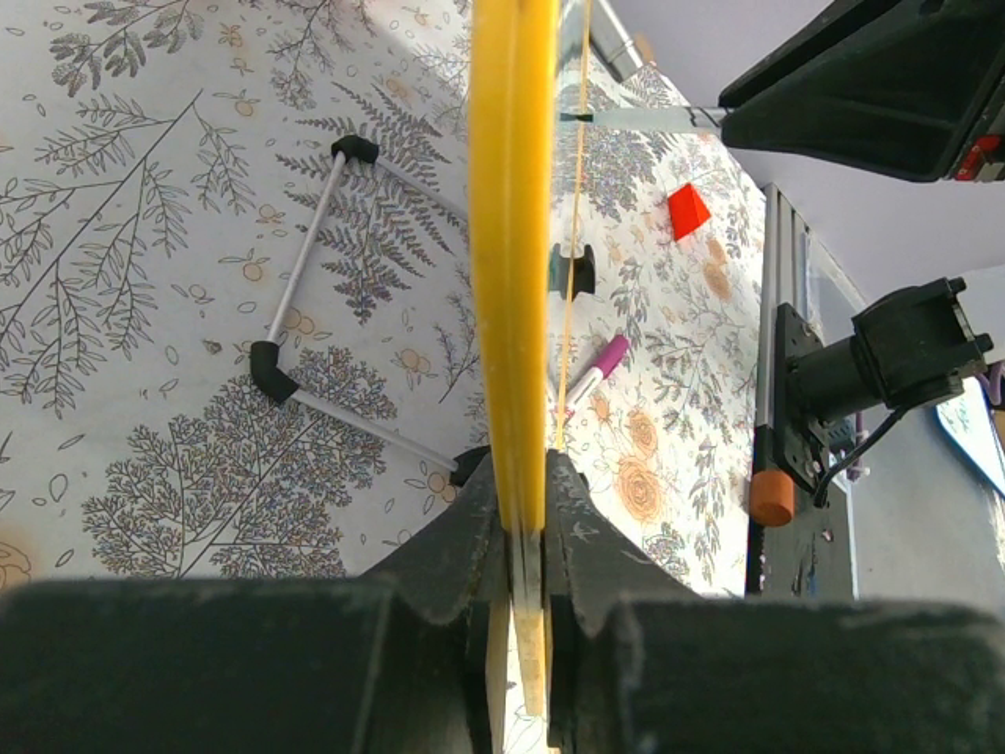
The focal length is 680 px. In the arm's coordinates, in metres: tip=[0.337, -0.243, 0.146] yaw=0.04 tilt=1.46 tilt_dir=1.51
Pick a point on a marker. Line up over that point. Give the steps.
Marker: at (616, 349)
Where the gripper would land: (277, 592)
Error right in the picture ≈ 0.182 m
Error up in the picture ≈ 0.182 m
Picture right, in the arm's axes = (cos(yaw), sin(yaw)) = (cos(0.04), sin(0.04)) = (0.999, 0.040)
Picture up, in the arm's axes = (-sin(yaw), cos(yaw)) = (-0.040, 0.999)
Move = error right × picture right + error up × picture up = 0.182 × (0.999, 0.040) + 0.182 × (-0.040, 0.999) = (0.175, 0.189) m
Target = tip + move = (0.337, -0.243) + (0.175, 0.189) = (0.512, -0.054) m
Distance to move = √(0.175² + 0.189²) = 0.258 m
Lined up to begin with (within 0.02 m)? 0.258 ≥ 0.02, so no
